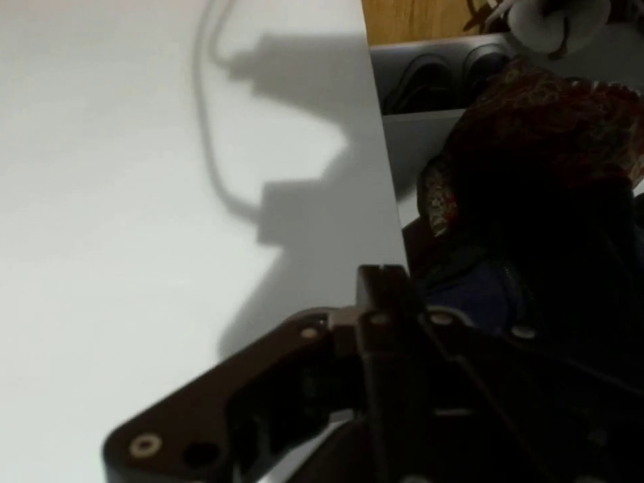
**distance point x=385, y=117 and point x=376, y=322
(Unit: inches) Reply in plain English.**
It comes to 24.8 inches.

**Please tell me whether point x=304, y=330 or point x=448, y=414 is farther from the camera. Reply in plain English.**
I think point x=304, y=330.

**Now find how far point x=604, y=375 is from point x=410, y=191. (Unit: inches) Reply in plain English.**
Best guess: 28.3 inches.

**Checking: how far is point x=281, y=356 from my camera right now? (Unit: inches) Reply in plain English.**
Looks like 4.3 inches.

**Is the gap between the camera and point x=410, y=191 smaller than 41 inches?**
Yep.

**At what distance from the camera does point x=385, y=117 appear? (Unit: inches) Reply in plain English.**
Point x=385, y=117 sits about 28.4 inches away.

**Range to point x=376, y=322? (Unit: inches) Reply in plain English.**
Around 5.0 inches.

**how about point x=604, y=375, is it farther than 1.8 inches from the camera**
Yep.

